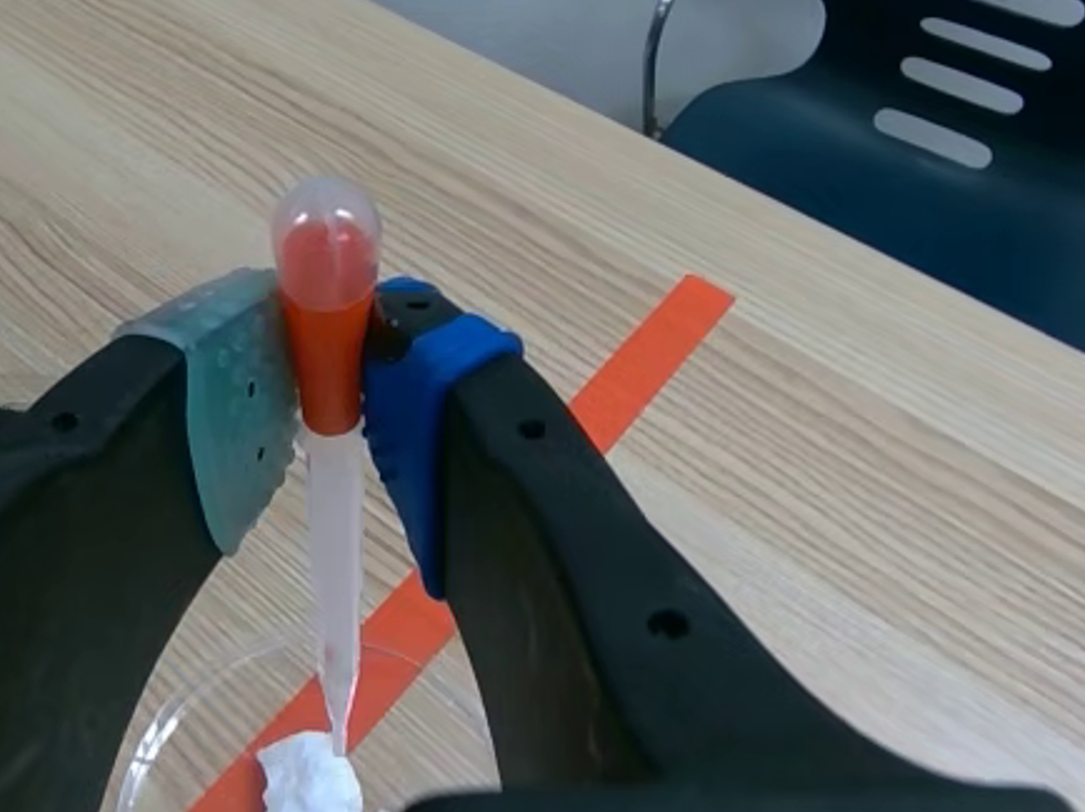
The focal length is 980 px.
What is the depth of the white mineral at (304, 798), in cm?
23.2
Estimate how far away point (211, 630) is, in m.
0.257
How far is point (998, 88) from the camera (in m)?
0.880
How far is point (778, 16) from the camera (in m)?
1.012
